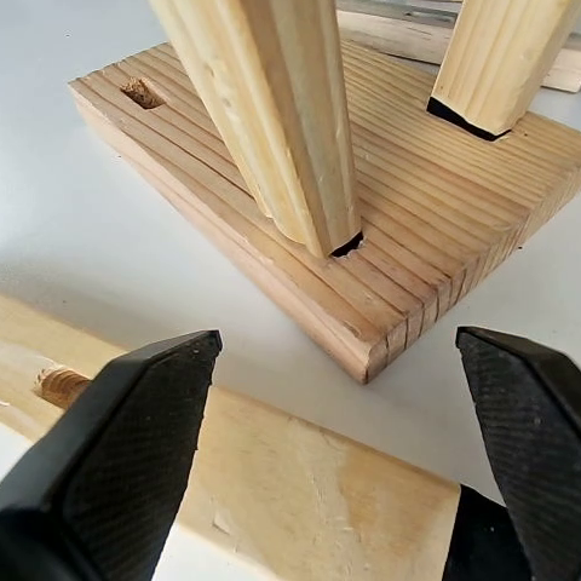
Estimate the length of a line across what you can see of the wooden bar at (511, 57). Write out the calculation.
Actual size ≈ 3.8 cm
Edges: (454, 29), (544, 74)
Size in the image = sqrt((544 - 454)^2 + (74 - 29)^2) = 101 px
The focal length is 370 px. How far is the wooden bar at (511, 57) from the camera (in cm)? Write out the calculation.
Distance from the camera = focal length * actual size / size in the image = 370 * 3.8 / 101 = 13.9 cm
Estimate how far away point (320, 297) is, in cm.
11.7
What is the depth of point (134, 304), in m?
0.150
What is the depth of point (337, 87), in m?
0.084
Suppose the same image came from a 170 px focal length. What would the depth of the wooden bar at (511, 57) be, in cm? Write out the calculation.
Distance from the camera = focal length * actual size / size in the image = 170 * 3.8 / 101 = 6.4 cm
